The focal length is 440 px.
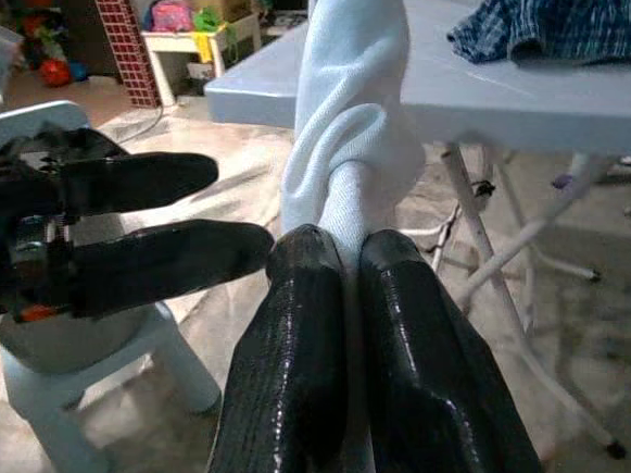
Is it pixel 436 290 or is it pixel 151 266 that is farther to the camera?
pixel 151 266

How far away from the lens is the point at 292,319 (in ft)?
0.205

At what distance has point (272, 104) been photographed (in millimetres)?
493

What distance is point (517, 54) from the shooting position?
0.495 metres

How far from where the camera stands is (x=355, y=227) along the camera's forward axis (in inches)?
3.60

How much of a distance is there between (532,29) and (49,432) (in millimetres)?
998

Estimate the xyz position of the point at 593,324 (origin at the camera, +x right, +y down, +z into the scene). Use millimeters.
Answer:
(671, 212, 1072)

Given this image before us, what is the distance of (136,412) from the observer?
99.6 centimetres

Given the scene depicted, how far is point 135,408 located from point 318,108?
1064mm

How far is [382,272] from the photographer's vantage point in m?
0.073

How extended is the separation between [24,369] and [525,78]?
0.942m

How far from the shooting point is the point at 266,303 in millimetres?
70

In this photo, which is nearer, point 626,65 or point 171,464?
point 626,65

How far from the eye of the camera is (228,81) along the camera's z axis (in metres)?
0.540

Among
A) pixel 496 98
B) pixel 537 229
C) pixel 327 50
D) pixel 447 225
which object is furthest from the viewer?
pixel 447 225

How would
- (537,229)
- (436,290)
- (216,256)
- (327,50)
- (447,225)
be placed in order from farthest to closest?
(447,225) > (537,229) > (216,256) > (327,50) > (436,290)

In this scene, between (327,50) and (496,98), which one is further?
(496,98)

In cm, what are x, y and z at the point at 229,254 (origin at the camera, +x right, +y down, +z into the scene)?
(-3.1, 0.7, 15.9)

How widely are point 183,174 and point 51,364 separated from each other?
0.749 m

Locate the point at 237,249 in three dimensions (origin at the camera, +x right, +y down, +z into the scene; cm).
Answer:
(-2.8, 0.5, 16.0)

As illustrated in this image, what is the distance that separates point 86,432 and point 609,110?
1102 mm

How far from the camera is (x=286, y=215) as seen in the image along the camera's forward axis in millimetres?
117

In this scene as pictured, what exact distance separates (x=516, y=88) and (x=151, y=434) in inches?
37.27
